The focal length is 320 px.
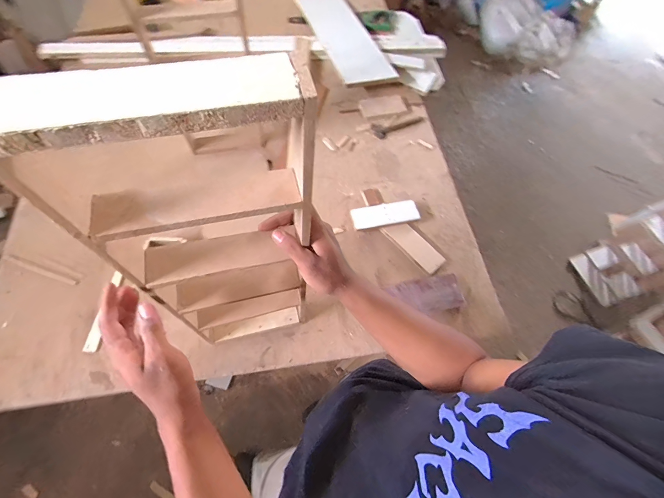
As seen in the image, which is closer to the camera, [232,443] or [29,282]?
[29,282]

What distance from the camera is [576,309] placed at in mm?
1570

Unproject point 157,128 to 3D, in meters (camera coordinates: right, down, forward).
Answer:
(-0.111, -0.076, 0.201)

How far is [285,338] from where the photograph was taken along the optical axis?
731 millimetres

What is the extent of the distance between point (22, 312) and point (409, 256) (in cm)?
94.1

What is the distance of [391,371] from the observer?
53.7 cm

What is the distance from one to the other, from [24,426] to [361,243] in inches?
57.67

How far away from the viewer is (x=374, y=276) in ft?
2.704

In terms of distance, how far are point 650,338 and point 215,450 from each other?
5.493 ft

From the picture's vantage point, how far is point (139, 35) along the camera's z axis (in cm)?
63.2

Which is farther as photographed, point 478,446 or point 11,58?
point 11,58

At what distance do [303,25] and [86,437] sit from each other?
5.997 ft

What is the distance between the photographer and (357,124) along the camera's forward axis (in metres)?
1.050

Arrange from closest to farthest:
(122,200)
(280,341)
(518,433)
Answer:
1. (518,433)
2. (122,200)
3. (280,341)

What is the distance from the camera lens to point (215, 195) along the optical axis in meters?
0.313

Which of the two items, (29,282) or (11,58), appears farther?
(11,58)

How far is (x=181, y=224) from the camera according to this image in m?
0.295

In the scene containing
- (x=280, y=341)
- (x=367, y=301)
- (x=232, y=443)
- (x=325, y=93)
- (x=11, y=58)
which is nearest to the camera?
(x=367, y=301)

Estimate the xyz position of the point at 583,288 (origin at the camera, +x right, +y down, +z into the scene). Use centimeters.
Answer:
(126.1, 19.9, 159.4)

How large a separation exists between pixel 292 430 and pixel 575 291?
4.933 feet

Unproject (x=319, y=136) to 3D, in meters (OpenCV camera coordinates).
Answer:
(-0.040, -0.359, 1.009)

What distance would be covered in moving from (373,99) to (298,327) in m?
0.820

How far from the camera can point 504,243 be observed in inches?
64.56
